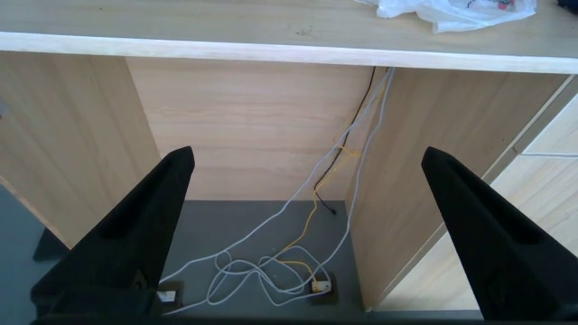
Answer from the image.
Question: What distance separates point (320, 219) from the camera? Tell me briefly.
Answer: 123.5 centimeters.

Question: Which of these is closer to the viewer: point (176, 120) or point (332, 227)? Tell me briefly.
Answer: Point (176, 120), it seems.

Question: Work out how far point (320, 219) is from point (332, 227). Answer in a sentence.
Answer: The distance is about 5.8 centimeters.

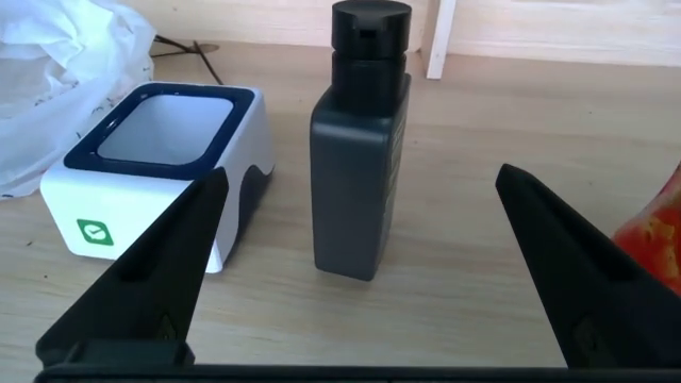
Question: What distance separates point (137, 30) from the camera? Tell me briefly.
Answer: 37.2 centimeters.

Question: Which of these is closer to the viewer: point (401, 188) or point (640, 151)? Tell me briefly.
Answer: Point (401, 188), it seems.

Question: Work out how far point (629, 140) is from point (137, 277). Answer in a sentence.
Answer: The distance is about 41.4 centimeters.

